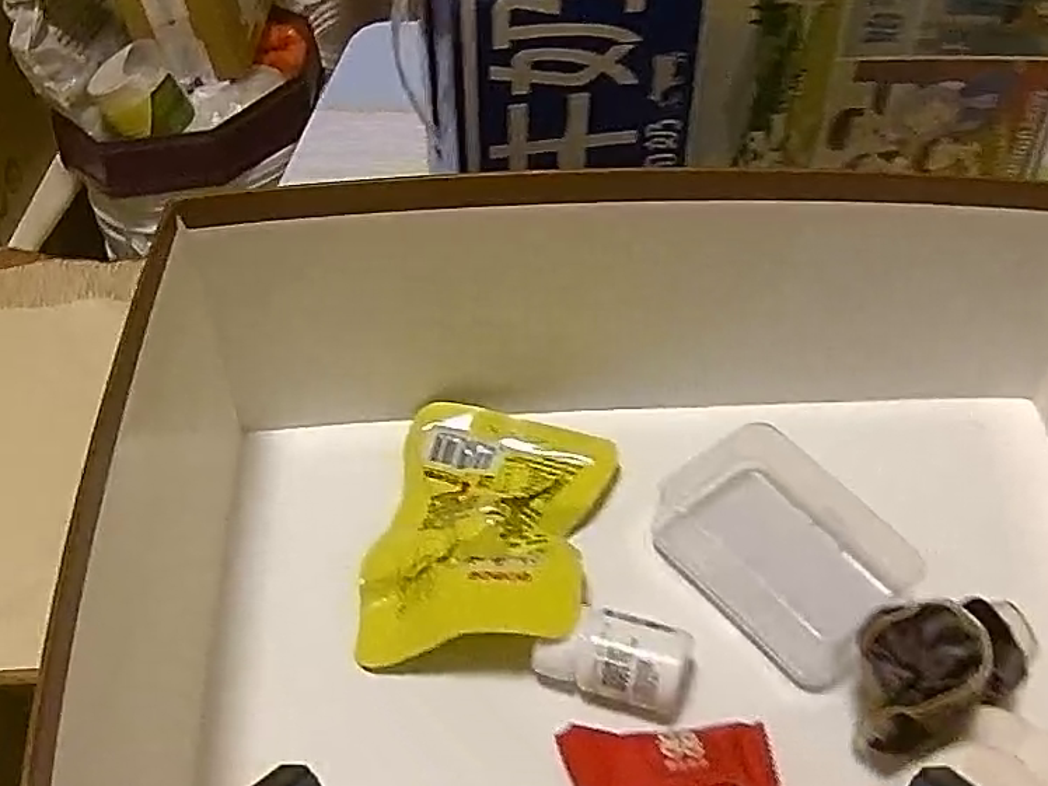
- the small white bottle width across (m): 0.029
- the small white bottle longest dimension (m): 0.043
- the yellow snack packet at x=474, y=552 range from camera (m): 0.355
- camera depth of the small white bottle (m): 0.328
